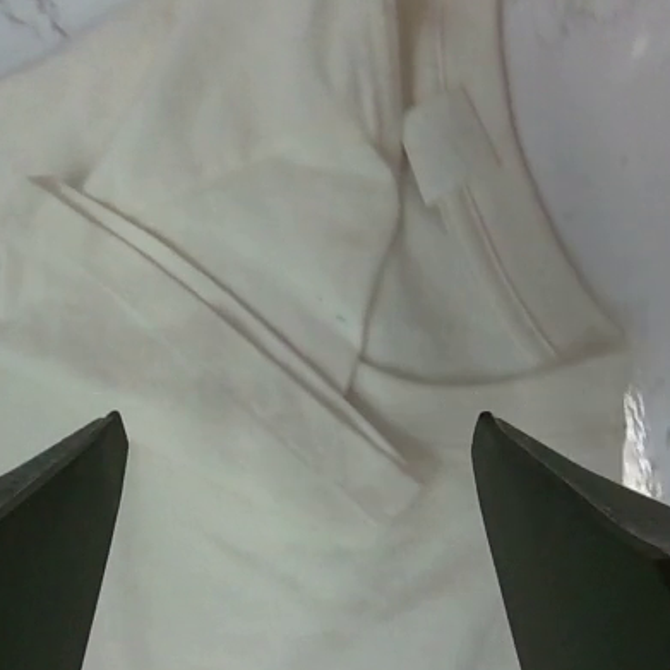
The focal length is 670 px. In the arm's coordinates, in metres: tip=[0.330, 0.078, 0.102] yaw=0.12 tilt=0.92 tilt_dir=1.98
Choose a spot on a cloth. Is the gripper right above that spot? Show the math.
Cloth: at (173, 228)
Going straight down, the gripper lands at: (388, 400)
Gap right in the image ≈ -0.083 m
Gap up in the image ≈ 0.064 m
Image right, in the arm's axes = (cos(yaw), sin(yaw)) = (cos(0.12), sin(0.12)) = (0.993, 0.120)
Image up, in the arm's axes = (-sin(yaw), cos(yaw)) = (-0.120, 0.993)
Move = gap right × image right + gap up × image up = -0.083 × (0.993, 0.120) + 0.064 × (-0.120, 0.993) = (-0.090, 0.054) m
New position = tip + move = (0.330, 0.078) + (-0.090, 0.054) = (0.240, 0.132) m
Length of the move = √((-0.090)² + 0.054²) = 0.105 m
Lined up (within 0.02 m)? 0.105 ≥ 0.02, so no
